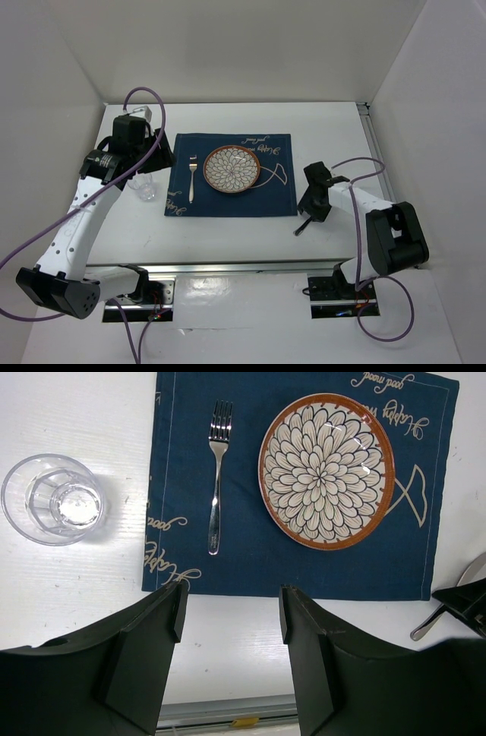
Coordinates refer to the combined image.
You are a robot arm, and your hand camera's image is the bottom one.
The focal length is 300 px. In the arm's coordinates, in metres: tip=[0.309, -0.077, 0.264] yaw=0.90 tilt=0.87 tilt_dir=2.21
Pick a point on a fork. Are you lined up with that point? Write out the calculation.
Fork: pixel (217, 486)
Going straight down, the gripper lands at: (184, 560)
Error right in the picture ≈ 0.043 m
Error up in the picture ≈ 0.095 m
Picture right, in the arm's axes = (cos(yaw), sin(yaw)) = (cos(0.90), sin(0.90)) = (0.622, 0.783)
Picture up, in the arm's axes = (-sin(yaw), cos(yaw)) = (-0.783, 0.622)
Move = error right × picture right + error up × picture up = 0.043 × (0.622, 0.783) + 0.095 × (-0.783, 0.622) = (-0.048, 0.093) m
Target = tip + move = (0.309, -0.077) + (-0.048, 0.093) = (0.261, 0.016) m
Length of the move = √((-0.048)² + 0.093²) = 0.105 m
Lined up (within 0.02 m)? 0.105 ≥ 0.02, so no
